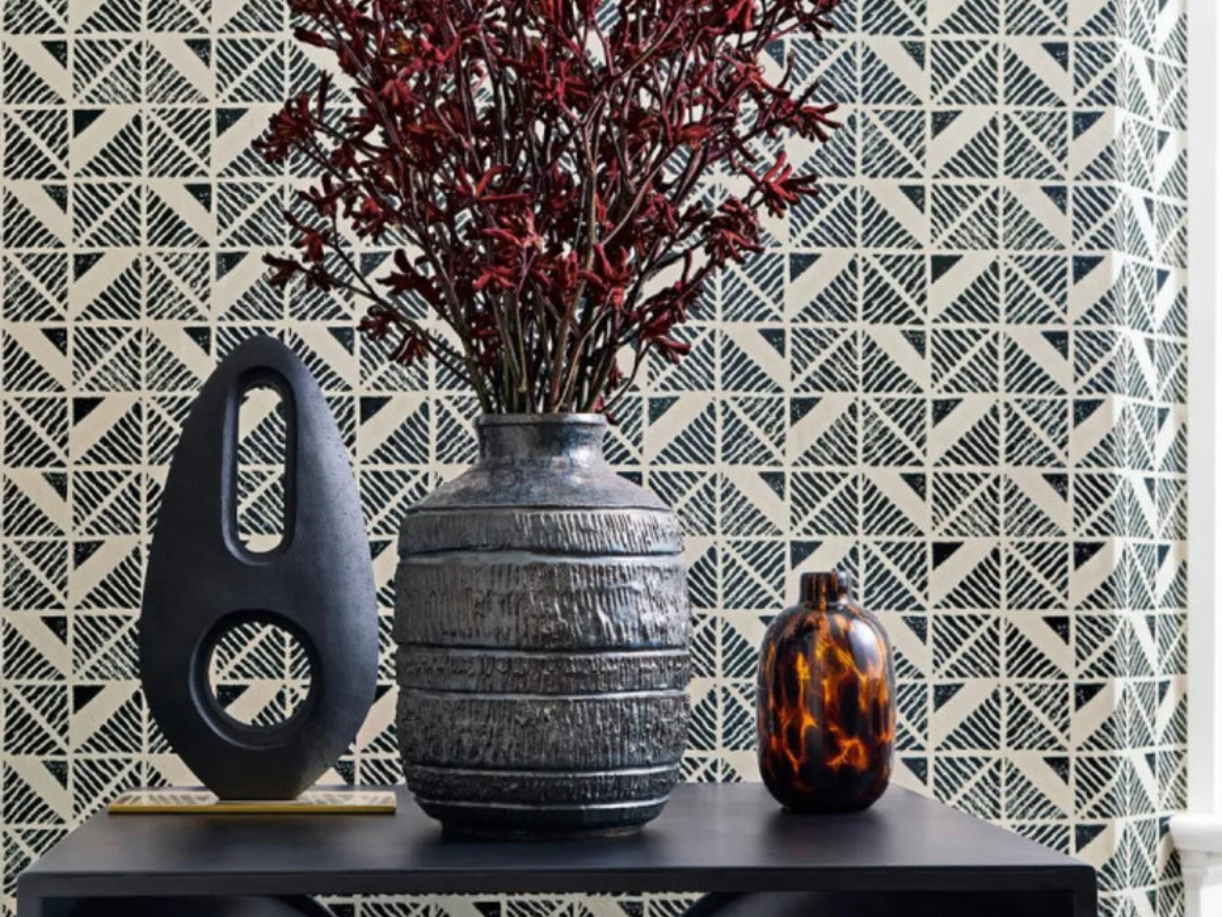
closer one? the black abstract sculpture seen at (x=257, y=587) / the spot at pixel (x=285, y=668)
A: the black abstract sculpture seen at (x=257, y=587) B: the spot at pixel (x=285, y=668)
A: the black abstract sculpture seen at (x=257, y=587)
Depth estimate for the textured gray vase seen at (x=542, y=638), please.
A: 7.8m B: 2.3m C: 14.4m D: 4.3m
B: 2.3m
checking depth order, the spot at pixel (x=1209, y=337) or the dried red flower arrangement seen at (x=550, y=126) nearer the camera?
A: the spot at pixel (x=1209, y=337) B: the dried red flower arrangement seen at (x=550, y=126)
B: the dried red flower arrangement seen at (x=550, y=126)
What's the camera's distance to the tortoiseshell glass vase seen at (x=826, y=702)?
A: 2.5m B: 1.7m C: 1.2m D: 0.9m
A: 2.5m
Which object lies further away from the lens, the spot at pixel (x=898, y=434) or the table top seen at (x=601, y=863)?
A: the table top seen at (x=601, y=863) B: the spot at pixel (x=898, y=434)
B: the spot at pixel (x=898, y=434)
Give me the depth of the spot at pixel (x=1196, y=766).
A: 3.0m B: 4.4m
A: 3.0m
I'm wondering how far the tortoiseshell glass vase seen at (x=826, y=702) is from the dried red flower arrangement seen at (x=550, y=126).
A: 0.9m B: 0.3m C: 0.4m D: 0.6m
D: 0.6m
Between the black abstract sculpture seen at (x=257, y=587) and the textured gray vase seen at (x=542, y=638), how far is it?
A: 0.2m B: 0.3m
B: 0.3m
